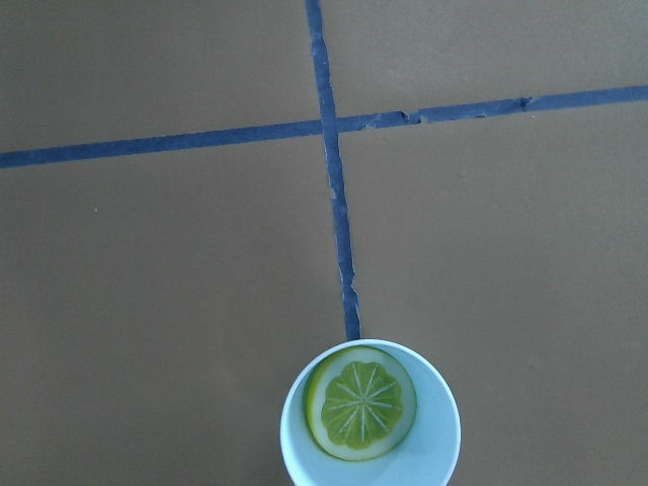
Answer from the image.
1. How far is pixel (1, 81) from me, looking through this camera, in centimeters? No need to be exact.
29
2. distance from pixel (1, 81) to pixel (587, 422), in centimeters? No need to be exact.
42
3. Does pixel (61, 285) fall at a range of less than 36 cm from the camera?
Yep.
